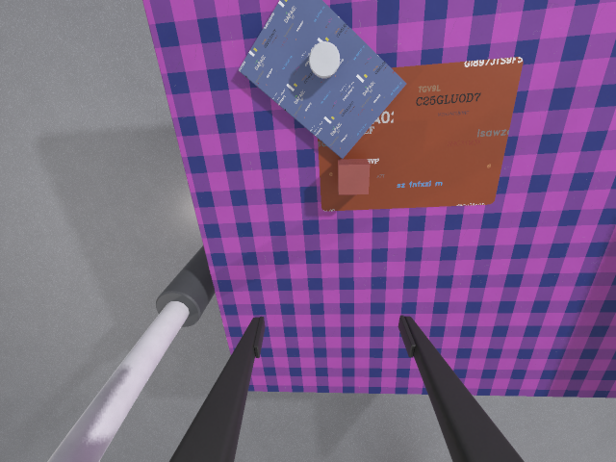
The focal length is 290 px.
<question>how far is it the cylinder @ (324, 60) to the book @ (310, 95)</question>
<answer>Around 5.1 centimeters.</answer>
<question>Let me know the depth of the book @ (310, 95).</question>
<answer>The depth is 39.8 centimeters.</answer>
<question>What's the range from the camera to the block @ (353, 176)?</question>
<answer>Close to 40.8 centimeters.</answer>
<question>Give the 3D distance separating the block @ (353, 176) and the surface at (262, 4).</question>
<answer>I get 25.0 centimeters.</answer>
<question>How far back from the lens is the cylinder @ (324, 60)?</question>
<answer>Around 35.8 centimeters.</answer>
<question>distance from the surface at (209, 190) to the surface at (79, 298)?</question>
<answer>Estimated: 147.0 centimeters.</answer>
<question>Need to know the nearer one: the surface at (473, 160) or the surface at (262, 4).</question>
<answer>It's the surface at (262, 4).</answer>
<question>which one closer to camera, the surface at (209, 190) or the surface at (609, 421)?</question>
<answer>The nearer one is the surface at (209, 190).</answer>
